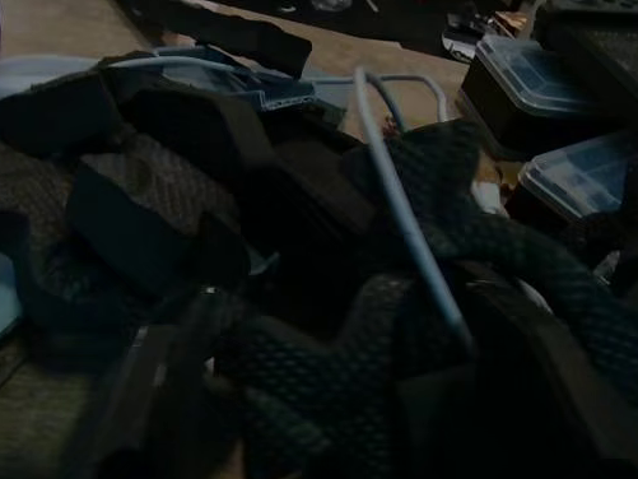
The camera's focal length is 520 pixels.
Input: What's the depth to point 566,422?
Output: 7.3 centimeters
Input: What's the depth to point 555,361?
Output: 7.9 centimeters
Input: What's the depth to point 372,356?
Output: 11.6 centimeters
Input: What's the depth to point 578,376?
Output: 7.7 centimeters
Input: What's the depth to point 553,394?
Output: 7.6 centimeters
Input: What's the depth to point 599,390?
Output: 7.7 centimeters
